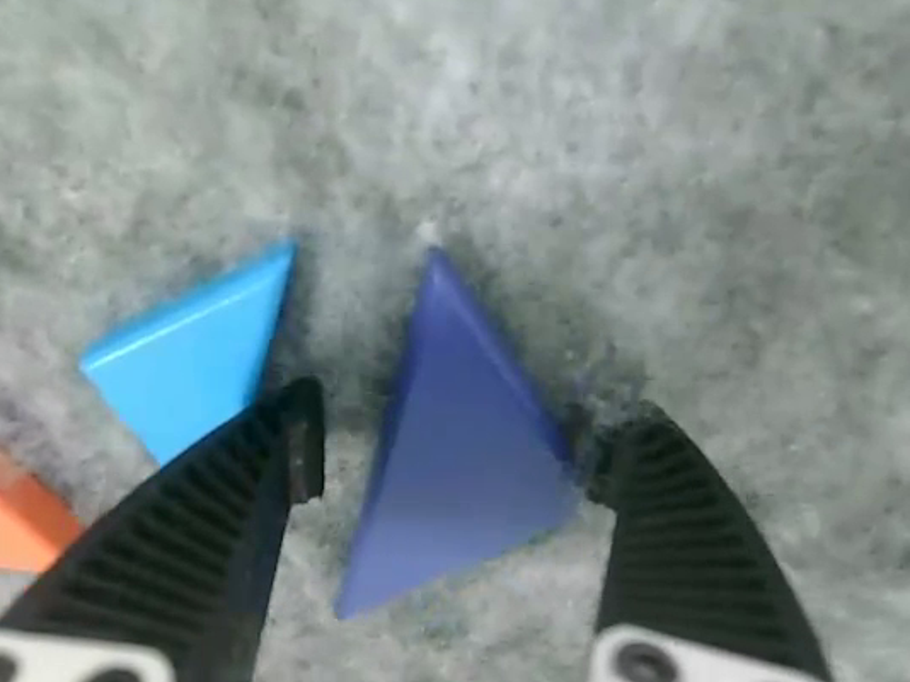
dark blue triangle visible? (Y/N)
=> Y
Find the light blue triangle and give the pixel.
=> [196, 355]
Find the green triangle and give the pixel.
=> no green triangle in view
